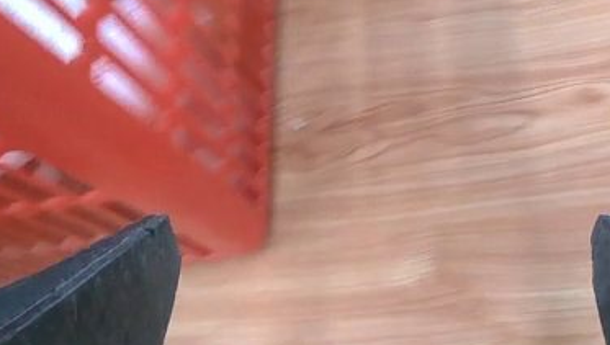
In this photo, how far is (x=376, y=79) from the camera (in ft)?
1.187

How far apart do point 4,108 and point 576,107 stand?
24.0 cm

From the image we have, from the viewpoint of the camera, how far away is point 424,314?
0.304 meters

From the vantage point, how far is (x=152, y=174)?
0.824 ft

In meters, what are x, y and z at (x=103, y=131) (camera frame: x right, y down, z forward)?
(-0.061, -0.013, 0.223)

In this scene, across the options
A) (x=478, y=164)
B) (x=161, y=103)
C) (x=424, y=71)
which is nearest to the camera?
(x=161, y=103)

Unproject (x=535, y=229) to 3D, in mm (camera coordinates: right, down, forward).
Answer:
(102, 25, 300)

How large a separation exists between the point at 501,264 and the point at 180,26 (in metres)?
0.167

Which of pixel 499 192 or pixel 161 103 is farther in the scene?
pixel 499 192

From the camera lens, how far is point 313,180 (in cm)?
35.3

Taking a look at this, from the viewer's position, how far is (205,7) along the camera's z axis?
0.307 meters

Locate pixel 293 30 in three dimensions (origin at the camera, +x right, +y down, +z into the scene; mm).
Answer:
(-5, -80, 395)

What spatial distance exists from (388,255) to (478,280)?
0.142 feet

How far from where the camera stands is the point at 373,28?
0.375 metres

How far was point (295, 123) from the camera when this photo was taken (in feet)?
1.213

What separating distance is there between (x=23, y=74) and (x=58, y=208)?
91mm

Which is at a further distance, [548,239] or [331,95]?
[331,95]

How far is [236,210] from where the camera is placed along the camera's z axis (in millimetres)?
308

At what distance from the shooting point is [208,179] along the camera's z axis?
11.19 inches

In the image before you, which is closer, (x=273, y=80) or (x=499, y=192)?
(x=499, y=192)

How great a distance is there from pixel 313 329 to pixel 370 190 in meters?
0.070

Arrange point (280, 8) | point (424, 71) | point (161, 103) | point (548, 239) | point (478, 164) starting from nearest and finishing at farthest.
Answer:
1. point (161, 103)
2. point (548, 239)
3. point (478, 164)
4. point (424, 71)
5. point (280, 8)

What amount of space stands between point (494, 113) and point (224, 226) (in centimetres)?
13.7
